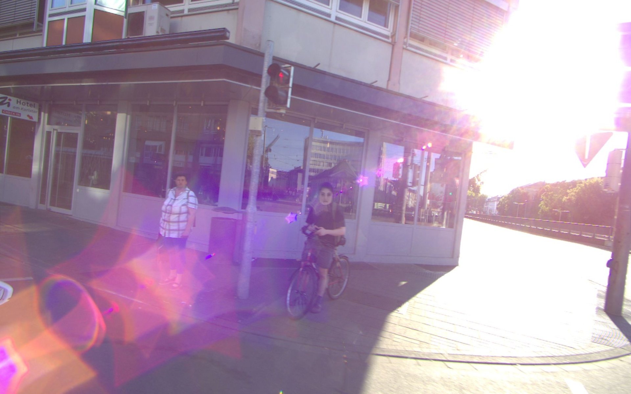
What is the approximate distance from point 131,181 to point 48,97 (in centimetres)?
330

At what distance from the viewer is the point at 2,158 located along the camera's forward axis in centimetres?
1099

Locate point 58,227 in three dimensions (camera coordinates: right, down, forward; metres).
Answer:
(-5.93, 0.47, 7.46)

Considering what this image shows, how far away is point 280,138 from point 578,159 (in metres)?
9.01

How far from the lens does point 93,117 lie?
11.0 m

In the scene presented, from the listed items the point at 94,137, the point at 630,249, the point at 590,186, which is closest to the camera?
the point at 630,249

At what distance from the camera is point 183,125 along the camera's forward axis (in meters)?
12.9

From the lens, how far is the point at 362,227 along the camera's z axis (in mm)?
7898

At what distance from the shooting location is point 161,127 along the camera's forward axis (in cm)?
1268

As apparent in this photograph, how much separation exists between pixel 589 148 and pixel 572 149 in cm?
35

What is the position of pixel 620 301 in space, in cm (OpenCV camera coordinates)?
(589, 178, 629)

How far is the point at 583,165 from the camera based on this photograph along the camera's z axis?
689 cm

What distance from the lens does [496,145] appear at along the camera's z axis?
8.34 meters

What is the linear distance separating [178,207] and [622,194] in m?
8.13

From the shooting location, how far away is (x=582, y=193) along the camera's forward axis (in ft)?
251

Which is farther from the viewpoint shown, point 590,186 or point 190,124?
point 590,186

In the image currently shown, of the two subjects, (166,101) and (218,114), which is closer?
(166,101)

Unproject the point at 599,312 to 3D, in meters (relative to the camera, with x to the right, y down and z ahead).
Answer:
(5.58, 2.02, 6.40)

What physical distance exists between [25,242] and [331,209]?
5.79m

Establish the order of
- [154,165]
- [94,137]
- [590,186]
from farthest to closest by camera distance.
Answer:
[590,186], [154,165], [94,137]

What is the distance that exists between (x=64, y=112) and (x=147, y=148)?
558 cm

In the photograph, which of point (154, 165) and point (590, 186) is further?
point (590, 186)

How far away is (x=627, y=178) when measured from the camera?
6295mm
